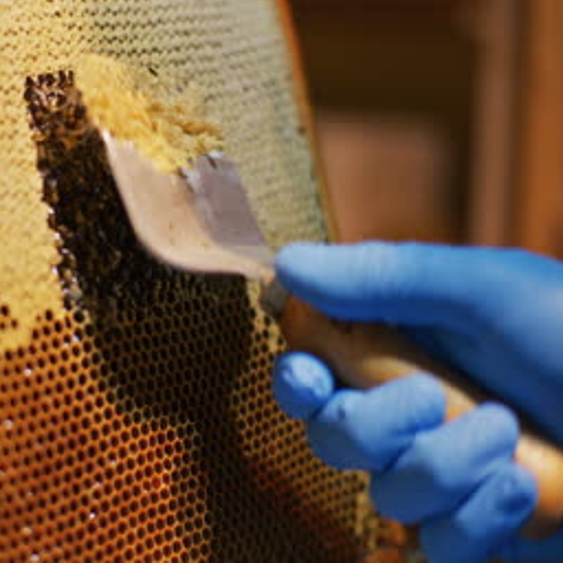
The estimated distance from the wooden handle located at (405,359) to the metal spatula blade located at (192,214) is 3 inches.
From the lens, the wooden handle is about 16 inches away.
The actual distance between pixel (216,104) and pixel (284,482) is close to 5 inches.
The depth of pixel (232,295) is 18 inches.
